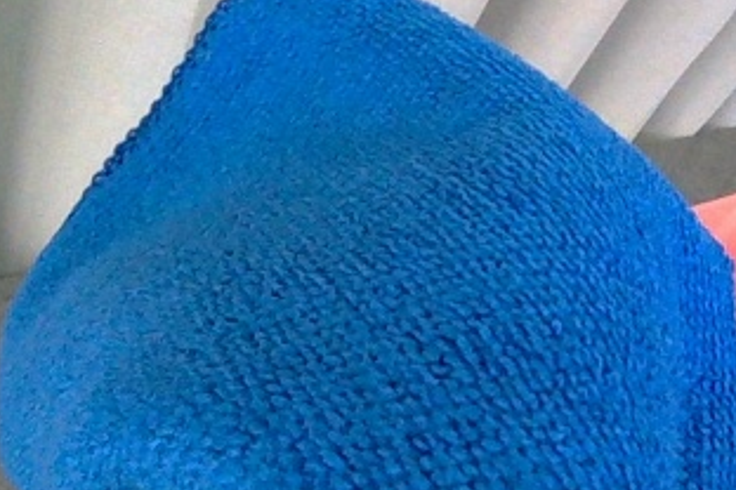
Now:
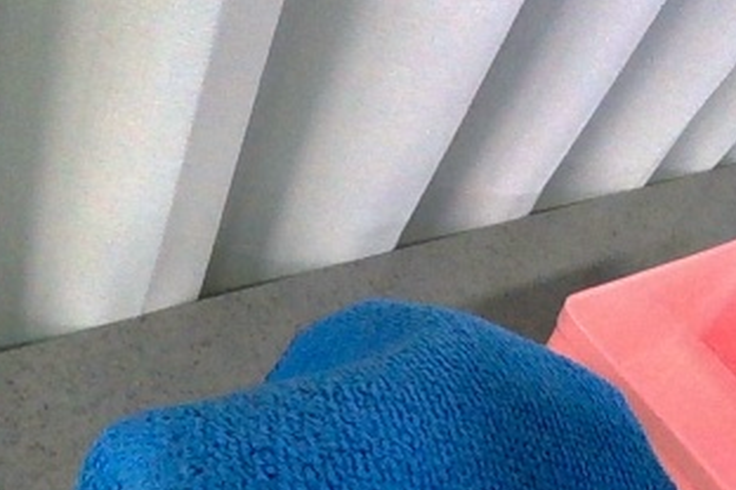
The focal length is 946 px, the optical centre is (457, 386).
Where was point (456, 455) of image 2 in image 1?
moved
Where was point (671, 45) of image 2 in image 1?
[655, 8]
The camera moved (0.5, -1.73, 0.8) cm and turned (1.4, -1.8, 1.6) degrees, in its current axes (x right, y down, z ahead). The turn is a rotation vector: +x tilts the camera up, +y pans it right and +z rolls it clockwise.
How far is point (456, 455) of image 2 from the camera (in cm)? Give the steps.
In image 1: it moved, so can't triangulate
Depth by eye ≈ 11.8 cm
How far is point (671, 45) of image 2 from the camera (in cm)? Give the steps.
In image 1: (655, 8)
Lens distortion: small
Without the rotation = (655, 8) rotated by (-1.4, 1.8, -1.6) degrees = (674, 26)
Disparity in y = 26 - 45 = -19 px
Pixels from centre = 26 - 386 = -360 px
Depth = (focal length · move down - pixels from centre · move ahead) / disparity = (946 · (-1.73) - (-360) · 0.8) / (-19) = (-1636.58 - (-288)) / (-19) = -1348.58 / (-19) = 71.0 cm
